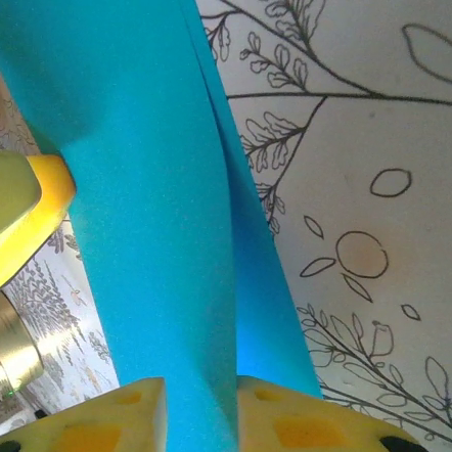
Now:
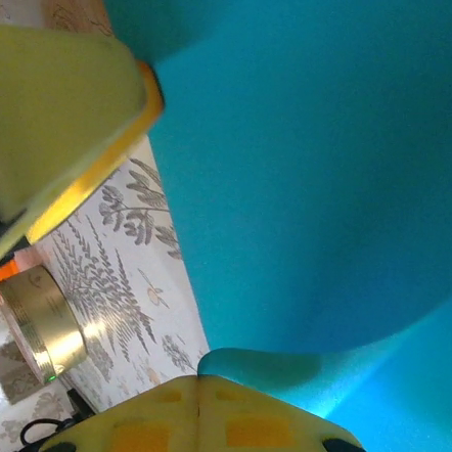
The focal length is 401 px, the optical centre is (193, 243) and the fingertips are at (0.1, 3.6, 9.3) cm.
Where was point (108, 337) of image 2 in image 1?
[55, 347]
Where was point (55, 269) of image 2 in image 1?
[7, 288]
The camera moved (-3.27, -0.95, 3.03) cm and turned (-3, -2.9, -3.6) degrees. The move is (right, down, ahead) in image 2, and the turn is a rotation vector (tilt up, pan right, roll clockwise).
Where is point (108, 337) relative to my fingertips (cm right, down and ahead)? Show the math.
Same point in image 1: (55, 347)
Lens distortion: small
Corrected for the turn = (55, 347) rotated by (3, 2.9, 3.6) degrees = (73, 315)
Shift in x = 73 - 108 = -35 px
Pixels from centre = 73 - 193 = -120 px
Depth = (focal length · move right - pixels from centre · move ahead) / shift = (401 · (-3.27) - (-120) · 3.03) / (-35) = (-1311.27 - (-363.6)) / (-35) = -947.67 / (-35) = 27.1 cm
Right of the camera = (x - centre x) · depth / focal length = (108 - 193) · 27.1 / 401 = -5.7 cm
Down from the camera = (y - centre y) · depth / focal length = (337 - 243) · 27.1 / 401 = 6.4 cm
From the fingertips = (right, down, depth) - fingertips = (-5.7, 6.4, 27.1) - (0.1, 3.6, 9.3) = (-5.8, 2.8, 17.8) cm
Would the fingertips close on that exact spot? no
